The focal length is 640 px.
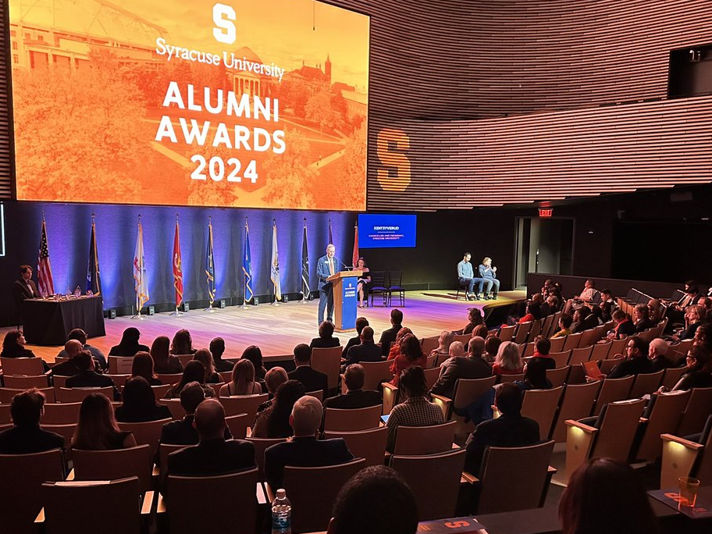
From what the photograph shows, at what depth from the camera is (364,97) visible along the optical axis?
15.4 m

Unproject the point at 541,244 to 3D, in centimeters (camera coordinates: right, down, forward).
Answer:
(633, -75, 2192)

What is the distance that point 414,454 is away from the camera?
3919 millimetres

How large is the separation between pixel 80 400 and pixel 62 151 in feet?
22.0

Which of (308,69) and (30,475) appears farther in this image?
(308,69)

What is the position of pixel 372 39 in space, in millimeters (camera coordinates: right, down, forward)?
(407, -5764, 16519)

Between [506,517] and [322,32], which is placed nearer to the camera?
[506,517]

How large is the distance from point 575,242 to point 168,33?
11.9m

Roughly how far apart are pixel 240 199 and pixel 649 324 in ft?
26.4

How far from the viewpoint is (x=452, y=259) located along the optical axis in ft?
65.4

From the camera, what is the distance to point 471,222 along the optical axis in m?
20.0

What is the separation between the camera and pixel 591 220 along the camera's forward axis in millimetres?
17484

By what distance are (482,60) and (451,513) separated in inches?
655

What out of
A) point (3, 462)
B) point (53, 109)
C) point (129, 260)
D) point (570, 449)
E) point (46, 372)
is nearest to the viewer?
point (3, 462)

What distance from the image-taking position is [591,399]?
552 centimetres

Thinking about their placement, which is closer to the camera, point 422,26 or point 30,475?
point 30,475

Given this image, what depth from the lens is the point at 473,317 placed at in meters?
8.83

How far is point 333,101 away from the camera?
14604mm

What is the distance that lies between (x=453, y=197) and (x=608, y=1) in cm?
627

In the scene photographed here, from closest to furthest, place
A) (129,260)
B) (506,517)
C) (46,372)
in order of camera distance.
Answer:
(506,517) → (46,372) → (129,260)

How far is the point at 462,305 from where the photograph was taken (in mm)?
16498

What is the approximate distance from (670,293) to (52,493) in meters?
14.4

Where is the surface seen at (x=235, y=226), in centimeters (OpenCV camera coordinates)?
(-298, -101, 1592)
